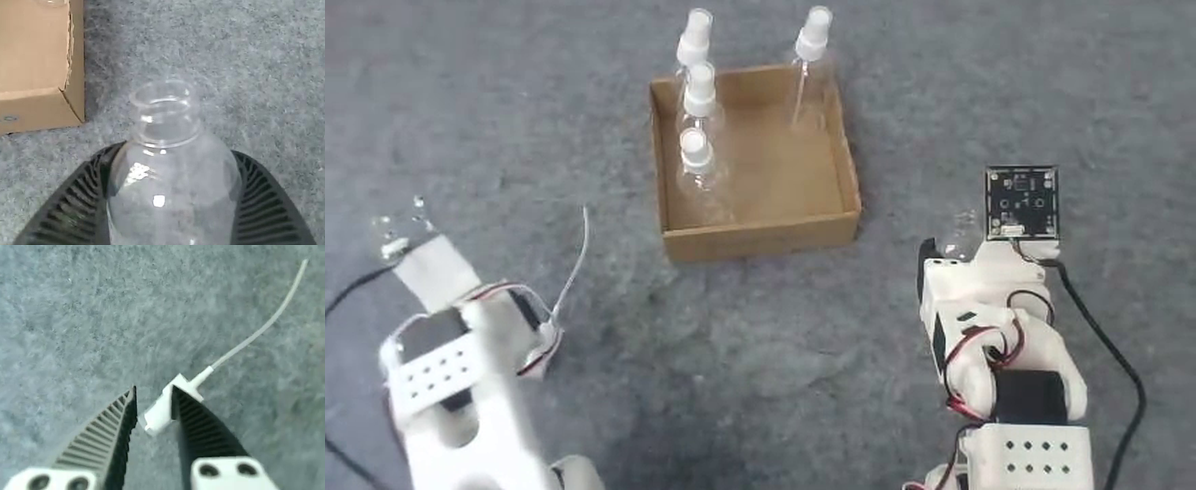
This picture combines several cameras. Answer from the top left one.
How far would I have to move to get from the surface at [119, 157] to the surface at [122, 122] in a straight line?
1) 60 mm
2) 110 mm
2
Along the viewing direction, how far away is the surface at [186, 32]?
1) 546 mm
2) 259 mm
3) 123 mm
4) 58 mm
2
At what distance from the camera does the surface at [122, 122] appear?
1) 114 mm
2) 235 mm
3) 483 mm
2
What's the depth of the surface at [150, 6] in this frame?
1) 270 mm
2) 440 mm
1
